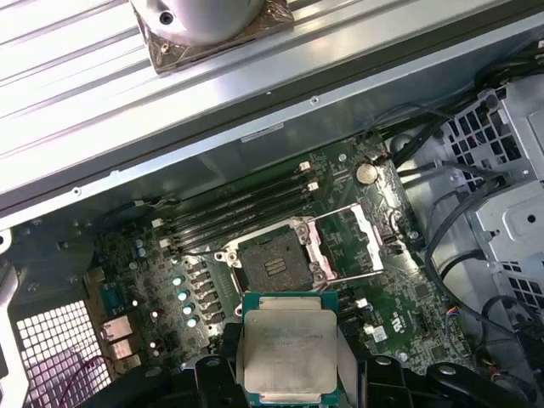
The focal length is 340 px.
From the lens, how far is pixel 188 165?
0.237m

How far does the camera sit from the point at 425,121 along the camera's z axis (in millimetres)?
343

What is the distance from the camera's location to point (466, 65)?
0.794 ft

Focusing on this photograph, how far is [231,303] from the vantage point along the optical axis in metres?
0.320

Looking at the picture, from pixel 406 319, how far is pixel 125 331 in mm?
256

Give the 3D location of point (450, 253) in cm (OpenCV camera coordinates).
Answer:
(17.9, 4.6, 33.2)

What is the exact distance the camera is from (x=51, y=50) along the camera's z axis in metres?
0.367

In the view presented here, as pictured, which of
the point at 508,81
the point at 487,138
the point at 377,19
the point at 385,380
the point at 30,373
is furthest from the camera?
the point at 377,19

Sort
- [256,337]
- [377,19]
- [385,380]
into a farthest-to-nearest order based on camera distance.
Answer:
[377,19] > [256,337] > [385,380]

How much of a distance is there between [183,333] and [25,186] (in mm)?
197

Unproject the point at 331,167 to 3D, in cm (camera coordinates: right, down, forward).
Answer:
(5.9, -4.0, 32.9)

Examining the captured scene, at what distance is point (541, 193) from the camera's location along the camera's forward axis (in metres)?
0.242

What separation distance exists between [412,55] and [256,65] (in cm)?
21.6

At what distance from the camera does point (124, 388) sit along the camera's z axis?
98 mm

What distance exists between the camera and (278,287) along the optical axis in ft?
1.038

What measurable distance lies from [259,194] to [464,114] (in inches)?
7.77

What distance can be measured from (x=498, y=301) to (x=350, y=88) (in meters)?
0.281

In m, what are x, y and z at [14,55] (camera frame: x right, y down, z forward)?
(-0.280, -0.167, 0.366)

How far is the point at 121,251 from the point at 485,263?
1.174ft

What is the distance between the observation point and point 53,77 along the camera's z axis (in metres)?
0.365

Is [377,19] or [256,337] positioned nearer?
[256,337]

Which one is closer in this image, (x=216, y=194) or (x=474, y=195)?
(x=474, y=195)
